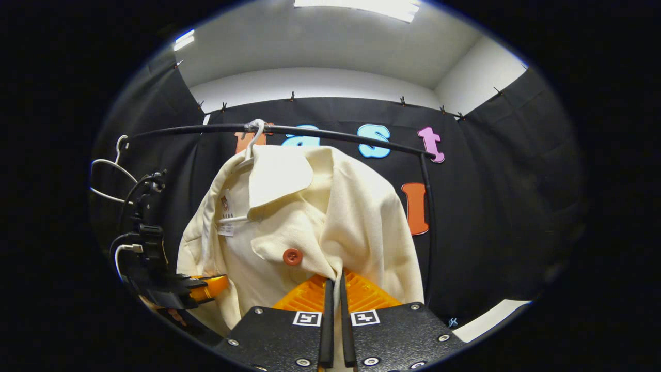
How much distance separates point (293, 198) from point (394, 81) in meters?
3.094

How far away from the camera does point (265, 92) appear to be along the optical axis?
166.5 centimetres

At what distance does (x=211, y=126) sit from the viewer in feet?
0.763

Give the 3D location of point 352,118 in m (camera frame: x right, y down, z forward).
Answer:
(0.138, -0.549, 1.010)

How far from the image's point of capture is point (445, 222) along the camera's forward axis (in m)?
0.813

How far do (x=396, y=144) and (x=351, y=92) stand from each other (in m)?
2.060

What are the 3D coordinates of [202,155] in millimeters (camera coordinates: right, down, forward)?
(-918, -279, 876)

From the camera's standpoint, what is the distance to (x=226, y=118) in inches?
38.47

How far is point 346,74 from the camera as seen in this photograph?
6.739 feet

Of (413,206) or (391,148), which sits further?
(413,206)

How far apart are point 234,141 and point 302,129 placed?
90.0cm

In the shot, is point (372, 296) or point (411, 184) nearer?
point (372, 296)

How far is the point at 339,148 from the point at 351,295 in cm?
90.9

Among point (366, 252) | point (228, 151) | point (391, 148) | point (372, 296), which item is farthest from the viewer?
point (228, 151)

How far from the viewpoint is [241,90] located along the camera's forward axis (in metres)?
1.544

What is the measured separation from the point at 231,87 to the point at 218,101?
12.66 inches

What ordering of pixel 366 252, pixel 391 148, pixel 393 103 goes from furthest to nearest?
1. pixel 393 103
2. pixel 391 148
3. pixel 366 252

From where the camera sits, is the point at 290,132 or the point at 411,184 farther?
the point at 411,184

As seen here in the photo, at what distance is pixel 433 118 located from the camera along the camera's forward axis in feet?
3.564

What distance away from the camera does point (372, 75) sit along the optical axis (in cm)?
211.6

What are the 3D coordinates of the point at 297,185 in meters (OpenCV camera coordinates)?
(-0.036, -0.006, 0.169)

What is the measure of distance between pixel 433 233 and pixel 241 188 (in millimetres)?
454

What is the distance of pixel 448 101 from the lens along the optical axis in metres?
2.041
